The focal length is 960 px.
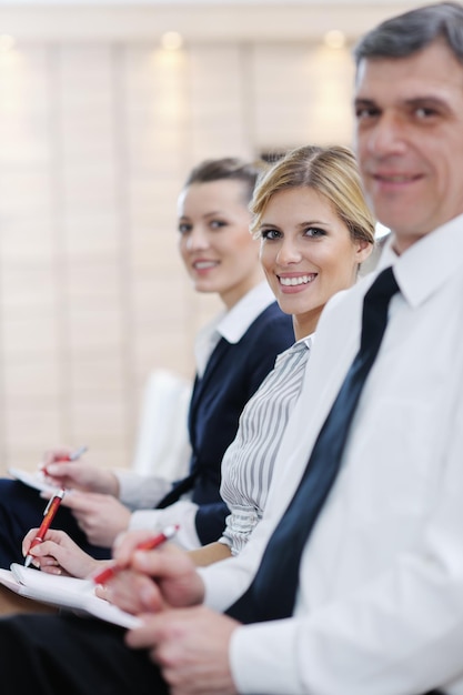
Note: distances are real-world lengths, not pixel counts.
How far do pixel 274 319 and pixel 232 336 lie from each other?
14cm

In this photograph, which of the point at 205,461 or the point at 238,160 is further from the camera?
the point at 238,160

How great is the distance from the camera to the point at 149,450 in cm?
382

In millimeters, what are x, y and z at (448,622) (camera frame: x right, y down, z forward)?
(227, 288, 1010)

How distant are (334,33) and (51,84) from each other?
1691 mm

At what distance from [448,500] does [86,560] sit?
86 centimetres

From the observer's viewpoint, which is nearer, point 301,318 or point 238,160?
point 301,318

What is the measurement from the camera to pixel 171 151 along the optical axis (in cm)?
571

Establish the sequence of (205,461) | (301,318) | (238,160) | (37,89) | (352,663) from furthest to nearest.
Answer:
1. (37,89)
2. (238,160)
3. (205,461)
4. (301,318)
5. (352,663)

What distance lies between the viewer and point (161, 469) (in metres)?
3.59

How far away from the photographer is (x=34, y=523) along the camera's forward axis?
210 cm

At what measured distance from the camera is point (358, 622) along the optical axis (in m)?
1.03

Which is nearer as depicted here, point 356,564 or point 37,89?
point 356,564

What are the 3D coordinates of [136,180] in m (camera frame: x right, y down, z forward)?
(-0.57, -0.99, 5.71)

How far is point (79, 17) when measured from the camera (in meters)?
5.52

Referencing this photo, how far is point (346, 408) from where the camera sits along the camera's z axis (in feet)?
3.82

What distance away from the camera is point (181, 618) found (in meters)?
1.07

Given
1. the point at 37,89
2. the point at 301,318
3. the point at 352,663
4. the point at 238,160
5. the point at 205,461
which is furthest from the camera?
the point at 37,89

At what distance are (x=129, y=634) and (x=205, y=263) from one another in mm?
1536

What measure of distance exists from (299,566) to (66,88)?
4919mm

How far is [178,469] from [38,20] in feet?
11.0

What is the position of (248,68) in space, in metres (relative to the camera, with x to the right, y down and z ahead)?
(0.10, -1.66, 5.73)

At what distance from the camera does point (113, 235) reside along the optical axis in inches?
226
